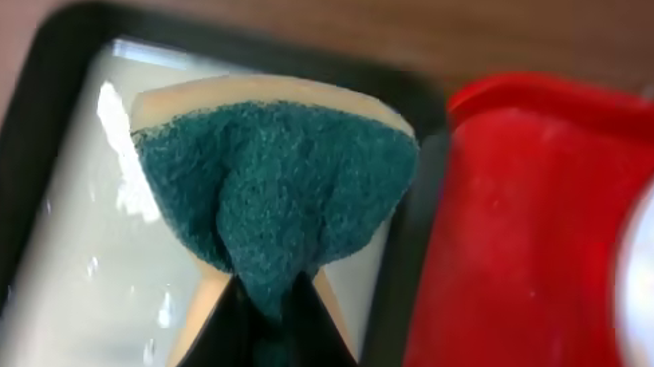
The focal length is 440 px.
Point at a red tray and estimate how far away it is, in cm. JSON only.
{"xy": [562, 146], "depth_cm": 21.5}
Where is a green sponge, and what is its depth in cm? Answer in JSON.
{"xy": [279, 174], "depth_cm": 7.8}
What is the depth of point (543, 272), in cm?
20.6
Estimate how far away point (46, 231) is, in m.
0.219
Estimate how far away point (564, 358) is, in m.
0.199
